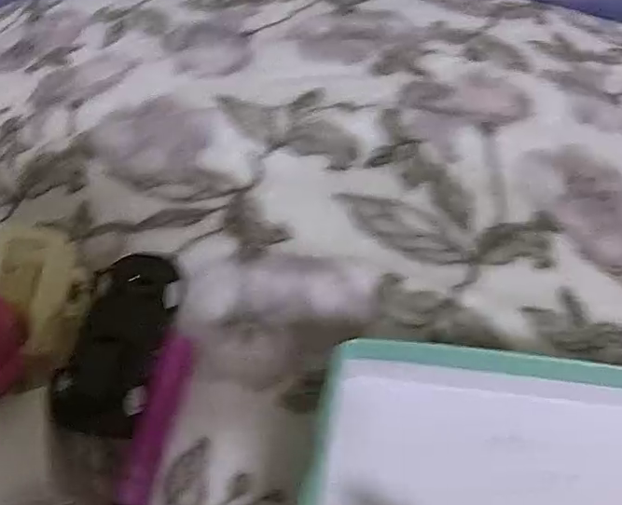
Prompt: How far does the white plug located at 4,458 sit from the tray located at 610,379? In centimetres, please.
Response: 22 cm.

Prompt: I want the depth gap: how far behind the black toy car located at 120,347 is the surface at 125,174? In centimetres, please.
Response: 7 cm.

Prompt: How far apart, point to point, are the purple pen located at 155,435 and the black toy car located at 120,347? In centimetres, please.
Response: 3 cm.

Prompt: Depth-wise, the surface at 493,315 or the tray located at 610,379: which comes first?
Response: The tray located at 610,379.

Prompt: Estimate depth: the white plug located at 4,458. In centimetres, please.
Response: 17 cm.

Prompt: How far does the surface at 556,330 lie from the point of view of this shot? In centimetres, please.
Response: 21 cm.

Prompt: Please report the distance between the lens and the purple pen located at 155,435. In centimetres, please.
Response: 18 cm.

